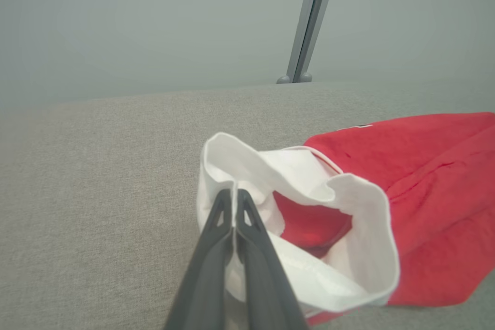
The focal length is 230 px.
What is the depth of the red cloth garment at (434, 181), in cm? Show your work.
True size ≈ 13.3 cm
Edges: (401, 118), (484, 277)
Size in the image = √((484 − 401)² + (277 − 118)²) = 179 px
Depth = focal length × true size ÷ size in the image = 230 × 13.3 ÷ 179 = 17.1 cm
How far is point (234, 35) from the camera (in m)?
0.549
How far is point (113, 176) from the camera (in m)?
0.221
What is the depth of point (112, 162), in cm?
23.4
